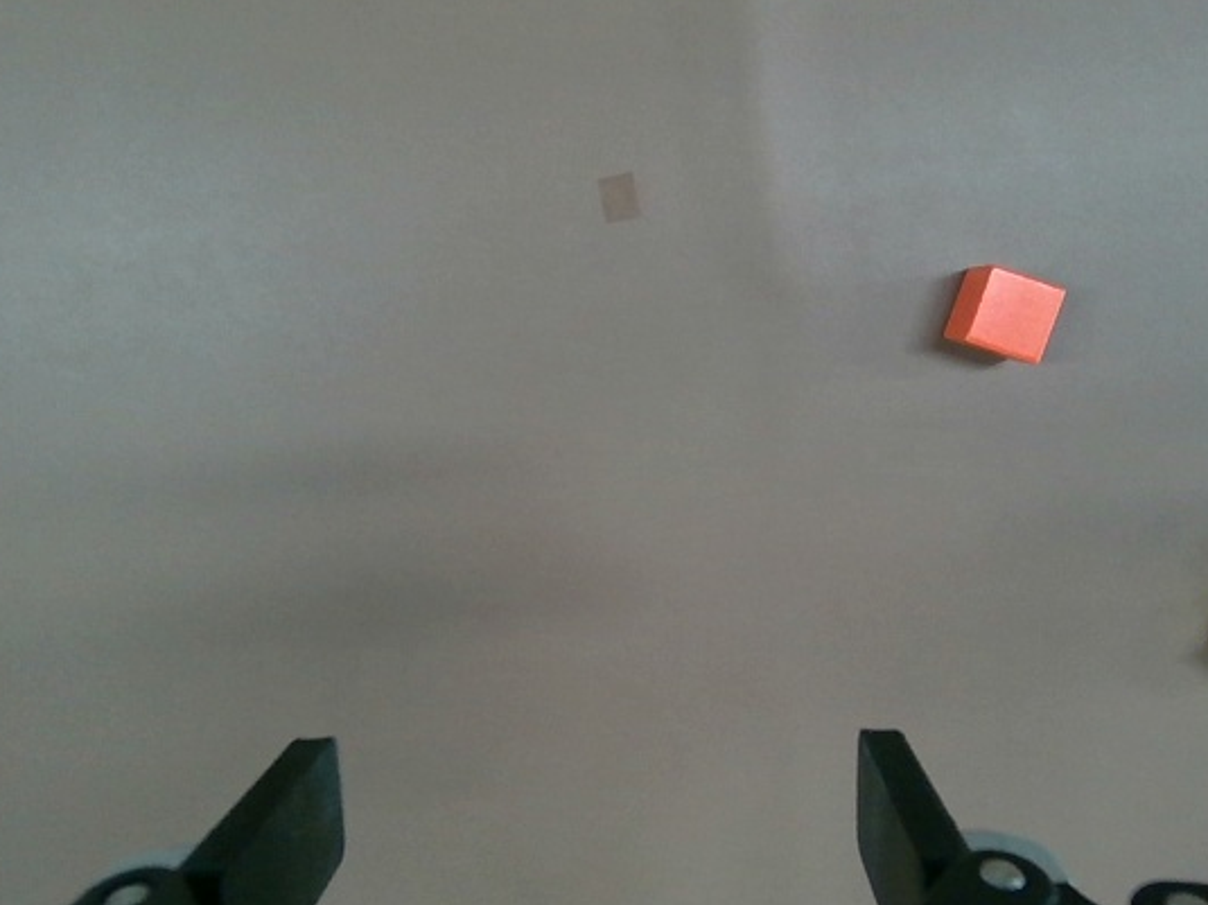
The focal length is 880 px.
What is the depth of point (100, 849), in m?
0.644
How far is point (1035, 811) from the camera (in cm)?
63.3
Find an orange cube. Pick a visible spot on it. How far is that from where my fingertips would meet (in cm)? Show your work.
Where the fingertips would meet: pixel (604, 748), depth ~ 16.4 cm
Orange cube: pixel (1005, 308), depth ~ 53.8 cm
Forward = object depth - fingertip depth = 53.8 - 16.4 = 37.4 cm
Right of the fingertips ~ 22.4 cm
Down from the fingertips ~ -13.0 cm
Total distance = sqrt(forward**2 + right**2 + down**2) = sqrt(37.4**2 + 22.4**2 + (-13.0)**2) = 45.5 cm
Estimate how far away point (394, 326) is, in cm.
58.7
